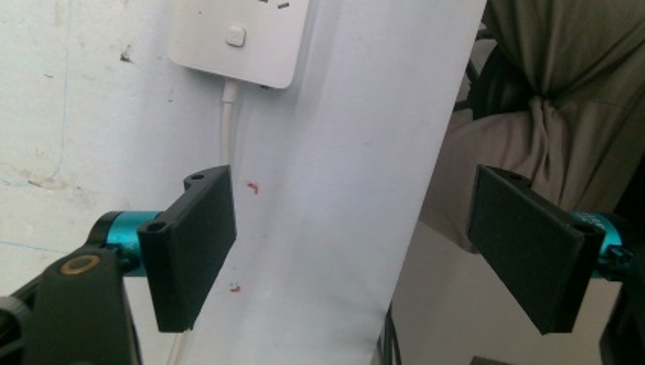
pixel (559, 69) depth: 43.6 centimeters
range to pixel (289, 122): 26.6 centimeters
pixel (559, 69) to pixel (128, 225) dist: 53.2 centimeters
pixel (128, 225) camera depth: 8.1 centimeters
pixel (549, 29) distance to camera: 40.2 centimeters
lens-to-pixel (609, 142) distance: 40.7 centimeters
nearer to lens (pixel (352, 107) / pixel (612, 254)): pixel (612, 254)
